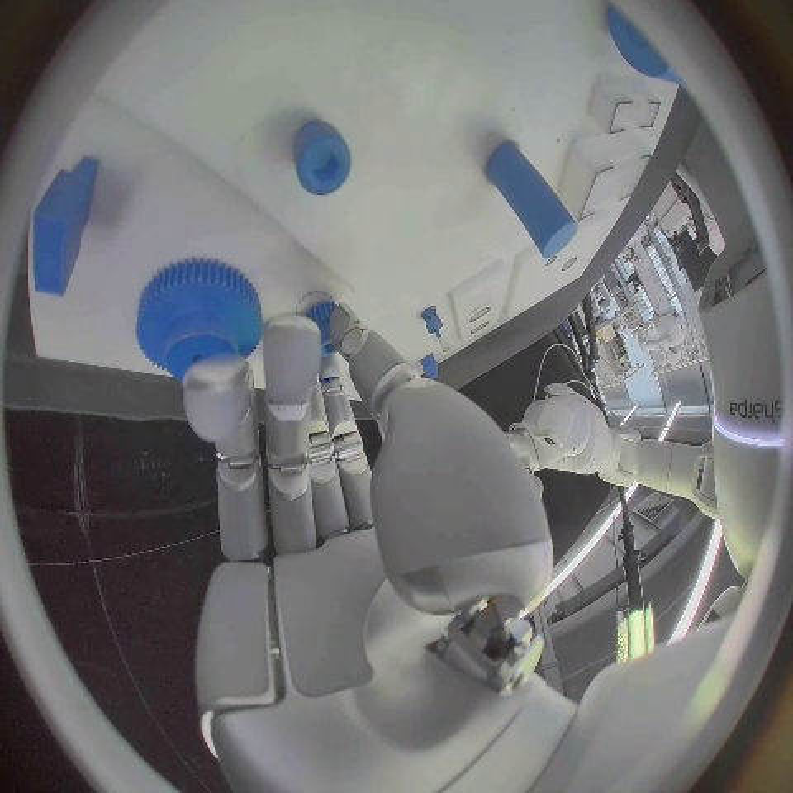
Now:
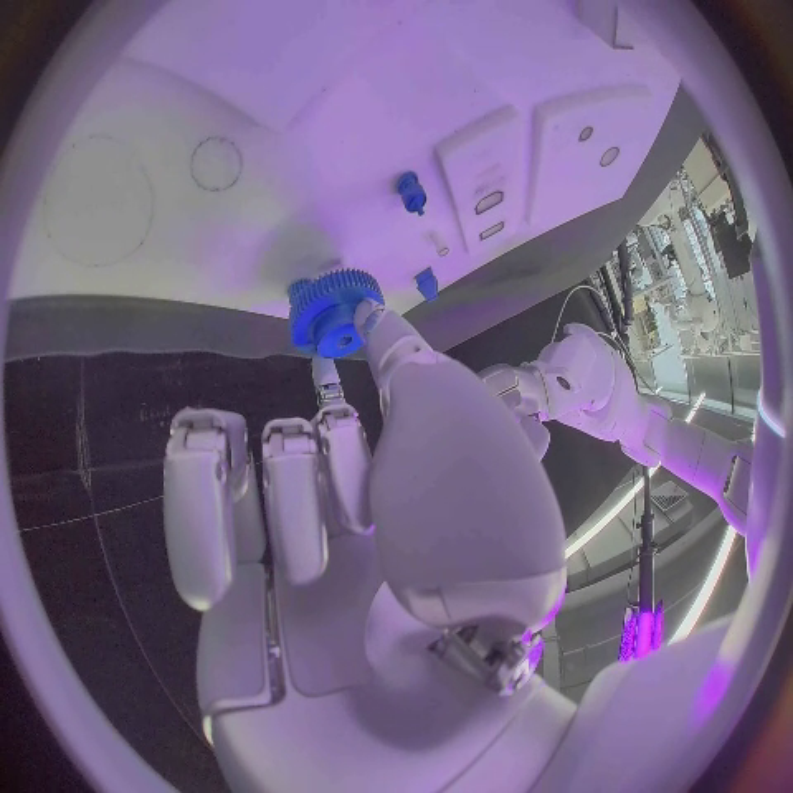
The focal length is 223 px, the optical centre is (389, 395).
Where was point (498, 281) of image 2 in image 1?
[481, 349]
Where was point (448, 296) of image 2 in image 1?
[442, 367]
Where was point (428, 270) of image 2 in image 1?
[431, 355]
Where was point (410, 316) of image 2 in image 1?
hidden
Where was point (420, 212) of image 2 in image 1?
[437, 333]
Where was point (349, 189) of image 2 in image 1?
[391, 321]
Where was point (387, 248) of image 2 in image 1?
[405, 348]
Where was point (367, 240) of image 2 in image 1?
[394, 346]
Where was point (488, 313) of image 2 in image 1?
[472, 370]
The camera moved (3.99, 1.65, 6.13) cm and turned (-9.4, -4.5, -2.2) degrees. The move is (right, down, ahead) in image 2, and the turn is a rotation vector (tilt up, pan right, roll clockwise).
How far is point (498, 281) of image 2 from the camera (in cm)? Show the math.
Same point in image 1: (481, 349)
Lens distortion: too large to triangulate
Depth ≈ 30.0 cm
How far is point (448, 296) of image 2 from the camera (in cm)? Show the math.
Same point in image 1: (442, 367)
Lens distortion: too large to triangulate
Depth ≈ 29.4 cm
